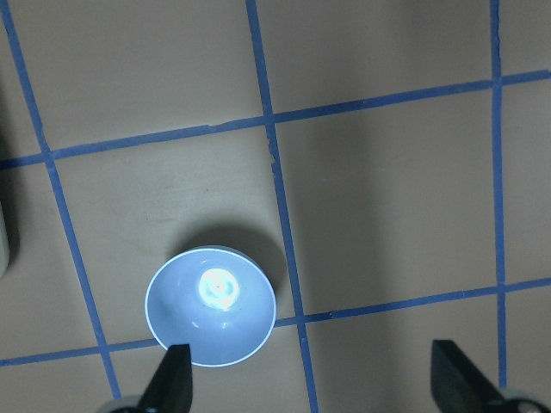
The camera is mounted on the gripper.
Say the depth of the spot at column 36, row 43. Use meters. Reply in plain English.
Looking through the camera, the spot at column 36, row 43 is about 0.398 m away.

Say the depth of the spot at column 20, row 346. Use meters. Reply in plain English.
Looking through the camera, the spot at column 20, row 346 is about 0.482 m away.

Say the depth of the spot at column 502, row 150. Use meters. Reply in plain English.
Looking through the camera, the spot at column 502, row 150 is about 0.433 m away.

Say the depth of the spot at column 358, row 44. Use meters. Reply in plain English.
Looking through the camera, the spot at column 358, row 44 is about 0.404 m away.

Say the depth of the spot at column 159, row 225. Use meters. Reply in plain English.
Looking through the camera, the spot at column 159, row 225 is about 0.448 m away.

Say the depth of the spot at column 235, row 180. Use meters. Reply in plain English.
Looking through the camera, the spot at column 235, row 180 is about 0.436 m away.

